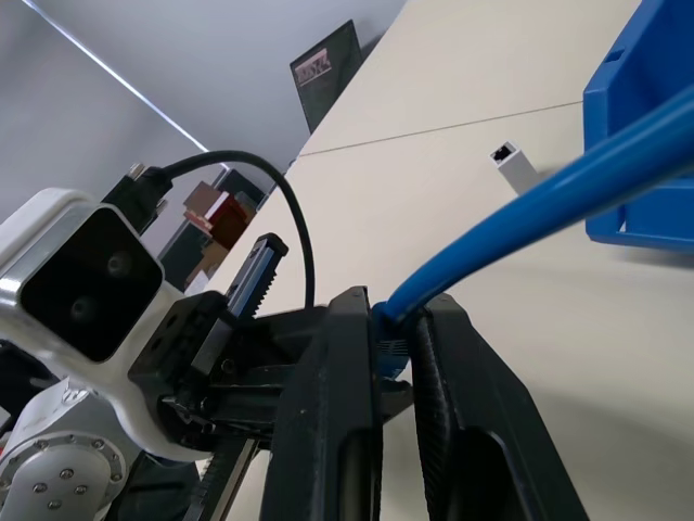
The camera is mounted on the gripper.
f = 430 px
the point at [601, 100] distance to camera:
17.7cm
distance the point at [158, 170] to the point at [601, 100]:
18.7cm
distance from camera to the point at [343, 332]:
7.6cm
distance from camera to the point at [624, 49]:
18.1cm
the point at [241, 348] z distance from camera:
15.9cm
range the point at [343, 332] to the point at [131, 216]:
12.5cm
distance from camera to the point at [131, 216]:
16.5cm
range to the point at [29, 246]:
12.7cm
